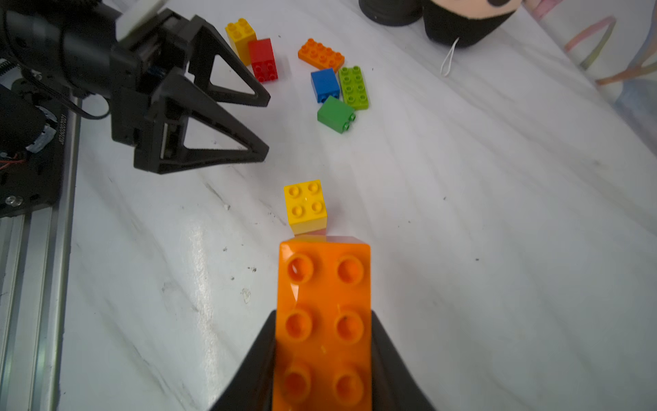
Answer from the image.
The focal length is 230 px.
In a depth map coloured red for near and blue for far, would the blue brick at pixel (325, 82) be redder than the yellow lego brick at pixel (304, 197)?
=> no
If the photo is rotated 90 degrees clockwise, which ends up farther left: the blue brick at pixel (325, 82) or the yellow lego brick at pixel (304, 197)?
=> the yellow lego brick
